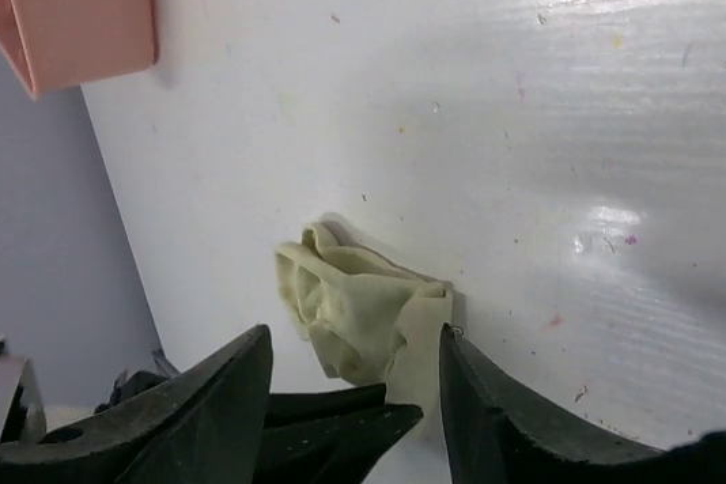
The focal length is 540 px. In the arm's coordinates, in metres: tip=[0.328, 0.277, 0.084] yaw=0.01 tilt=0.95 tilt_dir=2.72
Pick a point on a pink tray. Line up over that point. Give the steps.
Pink tray: at (67, 15)
Spot straight below the gripper: (517, 264)
Error right in the picture: about -0.295 m
Error up in the picture: about 0.068 m
Picture right, in the arm's axes = (cos(yaw), sin(yaw)) = (cos(0.01), sin(0.01)) = (1.000, 0.010)
Picture up, in the arm's axes = (-sin(yaw), cos(yaw)) = (-0.010, 1.000)
Move = error right * picture right + error up * picture up = -0.295 * (1.000, 0.010) + 0.068 * (-0.010, 1.000) = (-0.296, 0.065) m
Goal = tip + move = (0.328, 0.277) + (-0.296, 0.065) = (0.032, 0.342) m
Length of the move = sqrt((-0.296)^2 + 0.065^2) = 0.303 m
Lined up already (within 0.02 m)? 0.303 >= 0.02, so no
